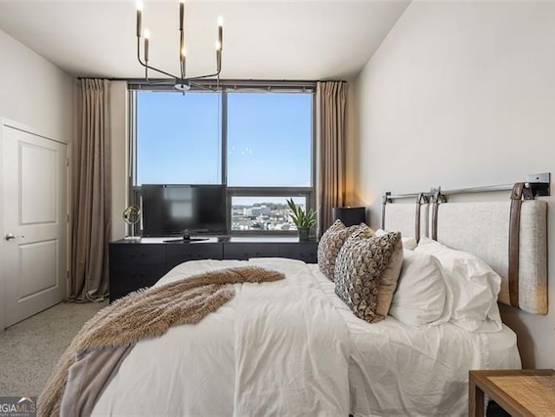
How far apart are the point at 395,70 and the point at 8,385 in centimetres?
379

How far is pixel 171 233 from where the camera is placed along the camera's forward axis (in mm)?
3790

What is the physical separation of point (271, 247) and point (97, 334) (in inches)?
93.1

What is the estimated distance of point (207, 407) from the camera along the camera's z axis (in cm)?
115

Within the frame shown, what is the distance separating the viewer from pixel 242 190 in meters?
4.26

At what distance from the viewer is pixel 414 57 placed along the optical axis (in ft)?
7.94

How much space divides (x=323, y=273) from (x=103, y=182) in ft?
10.4

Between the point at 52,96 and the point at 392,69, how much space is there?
3809 millimetres

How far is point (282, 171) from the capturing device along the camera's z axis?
4.25 metres

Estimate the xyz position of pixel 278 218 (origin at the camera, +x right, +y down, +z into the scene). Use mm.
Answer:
(27, 142, 4275)

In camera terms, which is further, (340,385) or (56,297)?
(56,297)

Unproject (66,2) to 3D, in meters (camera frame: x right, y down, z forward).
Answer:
(-1.71, -1.67, 2.60)

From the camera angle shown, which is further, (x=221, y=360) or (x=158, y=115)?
(x=158, y=115)

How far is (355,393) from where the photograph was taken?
4.07 ft

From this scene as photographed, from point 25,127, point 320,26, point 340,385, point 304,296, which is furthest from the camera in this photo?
point 25,127

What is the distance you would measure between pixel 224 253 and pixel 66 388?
2.39 metres

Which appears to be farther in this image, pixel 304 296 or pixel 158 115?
pixel 158 115

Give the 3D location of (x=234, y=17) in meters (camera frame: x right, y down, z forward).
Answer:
(-0.37, -1.67, 2.73)

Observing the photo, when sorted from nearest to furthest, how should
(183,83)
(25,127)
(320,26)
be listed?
(183,83) → (320,26) → (25,127)

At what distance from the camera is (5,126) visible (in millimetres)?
3093

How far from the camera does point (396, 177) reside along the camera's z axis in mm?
2795

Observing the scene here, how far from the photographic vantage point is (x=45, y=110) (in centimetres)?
364

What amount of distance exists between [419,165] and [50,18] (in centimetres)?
341
